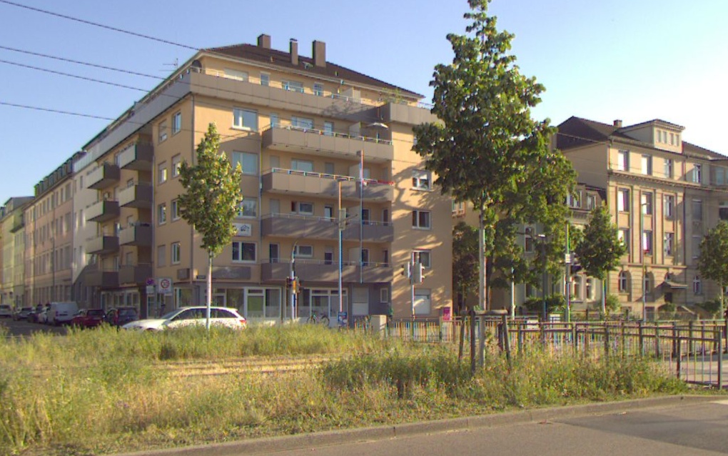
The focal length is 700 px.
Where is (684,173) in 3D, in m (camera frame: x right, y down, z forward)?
(32.78, -5.27, 73.47)

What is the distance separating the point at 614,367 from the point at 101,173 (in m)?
52.5

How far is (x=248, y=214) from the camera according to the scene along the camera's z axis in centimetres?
4530

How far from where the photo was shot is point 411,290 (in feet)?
167

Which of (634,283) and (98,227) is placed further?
(634,283)

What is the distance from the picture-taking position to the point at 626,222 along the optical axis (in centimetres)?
6768

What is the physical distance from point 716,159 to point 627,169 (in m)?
14.9

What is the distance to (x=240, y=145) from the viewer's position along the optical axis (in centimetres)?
4543

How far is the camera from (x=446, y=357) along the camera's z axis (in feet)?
36.2

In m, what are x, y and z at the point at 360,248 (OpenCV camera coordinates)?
(-0.31, 1.52, 52.92)

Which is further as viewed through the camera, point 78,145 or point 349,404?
point 78,145

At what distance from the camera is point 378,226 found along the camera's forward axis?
162ft

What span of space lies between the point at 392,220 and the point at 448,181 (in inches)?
1523

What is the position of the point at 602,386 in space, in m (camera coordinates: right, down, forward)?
(3.51, 2.24, 10.29)

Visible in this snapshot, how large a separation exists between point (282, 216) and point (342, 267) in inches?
214

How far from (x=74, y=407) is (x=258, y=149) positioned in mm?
39989

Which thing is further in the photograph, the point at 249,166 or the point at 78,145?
the point at 78,145

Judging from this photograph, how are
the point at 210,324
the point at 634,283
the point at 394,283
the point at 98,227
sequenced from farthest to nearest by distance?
1. the point at 634,283
2. the point at 98,227
3. the point at 394,283
4. the point at 210,324

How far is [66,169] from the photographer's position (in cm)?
7218

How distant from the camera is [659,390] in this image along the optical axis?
9.81 metres

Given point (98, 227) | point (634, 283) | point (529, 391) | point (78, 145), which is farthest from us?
point (78, 145)

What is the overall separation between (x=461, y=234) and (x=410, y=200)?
5938 millimetres

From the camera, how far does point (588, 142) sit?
6776 centimetres
